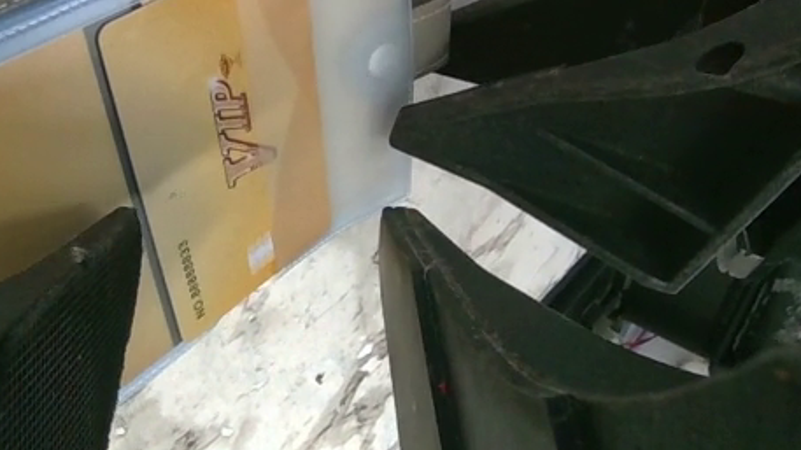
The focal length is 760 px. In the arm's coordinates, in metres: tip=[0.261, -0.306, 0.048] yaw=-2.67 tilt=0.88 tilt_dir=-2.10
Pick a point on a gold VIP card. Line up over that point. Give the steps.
Gold VIP card: at (209, 53)
Going straight down, the gripper lands at: (178, 178)
Offset right in the picture ≈ 0.010 m
Offset up in the picture ≈ 0.026 m
Picture right, in the arm's axes = (cos(yaw), sin(yaw)) = (cos(-2.67), sin(-2.67)) = (-0.891, -0.454)
Picture up, in the arm's axes = (-sin(yaw), cos(yaw)) = (0.454, -0.891)
Move = offset right × picture right + offset up × picture up = 0.010 × (-0.891, -0.454) + 0.026 × (0.454, -0.891) = (0.003, -0.028) m
New position = tip + move = (0.261, -0.306) + (0.003, -0.028) = (0.264, -0.334) m
Length of the move = √(0.003² + (-0.028)²) = 0.028 m
Lined up already (within 0.02 m)? 0.028 ≥ 0.02, so no
